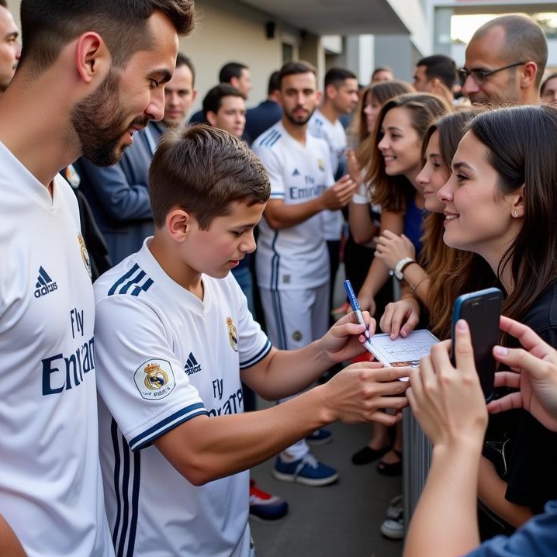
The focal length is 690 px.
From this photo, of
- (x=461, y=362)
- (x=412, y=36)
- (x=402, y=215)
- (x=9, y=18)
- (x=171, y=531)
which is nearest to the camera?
(x=461, y=362)

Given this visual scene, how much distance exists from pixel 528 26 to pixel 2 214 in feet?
12.4

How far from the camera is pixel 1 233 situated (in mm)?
1320

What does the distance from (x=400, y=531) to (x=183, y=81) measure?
10.6 ft

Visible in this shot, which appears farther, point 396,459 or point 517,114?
point 396,459

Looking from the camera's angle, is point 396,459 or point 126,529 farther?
point 396,459

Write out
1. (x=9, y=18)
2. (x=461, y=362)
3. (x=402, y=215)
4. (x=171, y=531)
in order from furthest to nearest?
(x=402, y=215) → (x=9, y=18) → (x=171, y=531) → (x=461, y=362)

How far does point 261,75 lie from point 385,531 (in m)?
11.0

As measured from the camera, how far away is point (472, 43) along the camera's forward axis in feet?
14.0

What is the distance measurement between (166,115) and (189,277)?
2999mm

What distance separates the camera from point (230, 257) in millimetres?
2070

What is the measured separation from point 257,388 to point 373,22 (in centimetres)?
1526

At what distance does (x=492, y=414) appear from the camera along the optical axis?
1.83 m

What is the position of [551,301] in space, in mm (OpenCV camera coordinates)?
(694, 59, 1797)

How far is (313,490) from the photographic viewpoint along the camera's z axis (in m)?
4.42

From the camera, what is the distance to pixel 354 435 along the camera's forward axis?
17.5 ft

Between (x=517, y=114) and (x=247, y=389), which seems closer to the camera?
(x=517, y=114)

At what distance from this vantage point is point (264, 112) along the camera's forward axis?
746cm

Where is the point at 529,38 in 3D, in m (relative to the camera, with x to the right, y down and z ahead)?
(1.48, -1.42, 4.21)

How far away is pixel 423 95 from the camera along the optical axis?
415 centimetres

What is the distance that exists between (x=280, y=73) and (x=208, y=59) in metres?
4.79

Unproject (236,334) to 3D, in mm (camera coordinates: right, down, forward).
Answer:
(-138, 184, 2258)

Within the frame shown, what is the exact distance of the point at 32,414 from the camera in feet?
4.61
